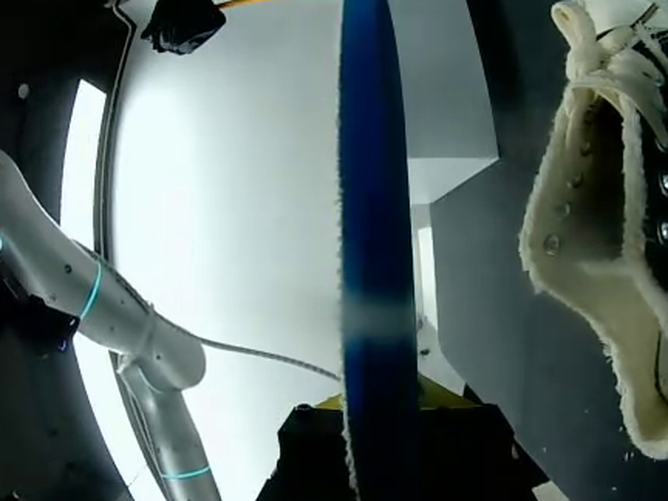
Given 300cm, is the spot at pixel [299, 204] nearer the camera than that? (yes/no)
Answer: Yes
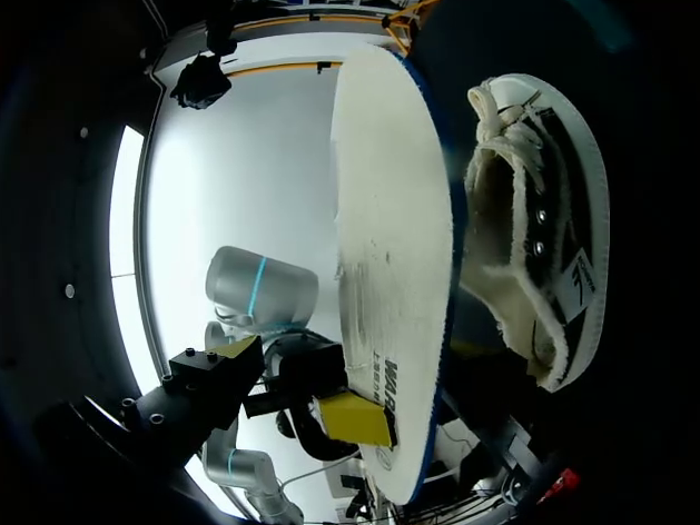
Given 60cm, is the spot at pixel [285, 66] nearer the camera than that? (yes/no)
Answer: No
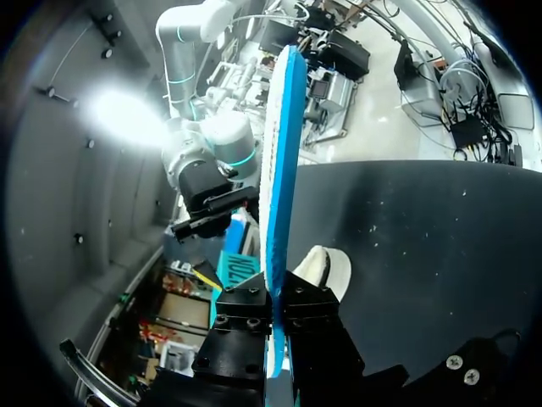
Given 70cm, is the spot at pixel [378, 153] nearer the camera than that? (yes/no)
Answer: No
